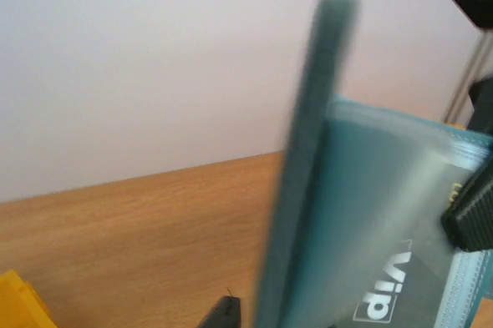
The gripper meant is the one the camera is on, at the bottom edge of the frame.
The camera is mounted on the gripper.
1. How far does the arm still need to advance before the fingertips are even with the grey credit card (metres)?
I'd say 0.023m.
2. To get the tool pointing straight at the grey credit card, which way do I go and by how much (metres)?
0.054m right and 0.007m up to line up with the grey credit card.
